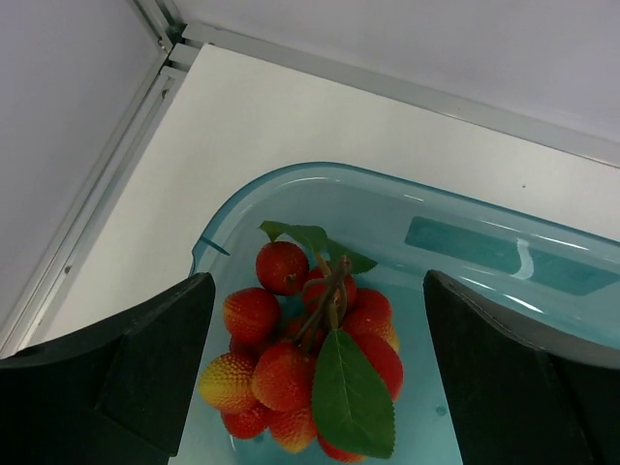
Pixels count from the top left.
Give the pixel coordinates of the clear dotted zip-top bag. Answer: not found
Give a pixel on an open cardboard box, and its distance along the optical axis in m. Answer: can't see any open cardboard box
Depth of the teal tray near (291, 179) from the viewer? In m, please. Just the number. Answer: 0.241
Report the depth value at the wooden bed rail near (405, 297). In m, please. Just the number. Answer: wooden bed rail not visible
